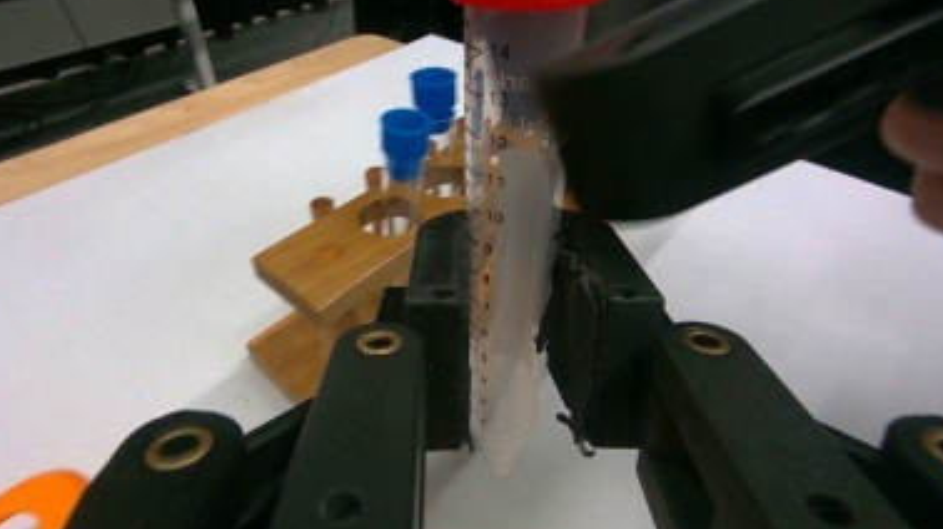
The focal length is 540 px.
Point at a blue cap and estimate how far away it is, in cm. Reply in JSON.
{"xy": [405, 121], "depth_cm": 17.4}
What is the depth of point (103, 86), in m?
1.830
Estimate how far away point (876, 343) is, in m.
0.263
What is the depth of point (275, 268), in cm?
17.1
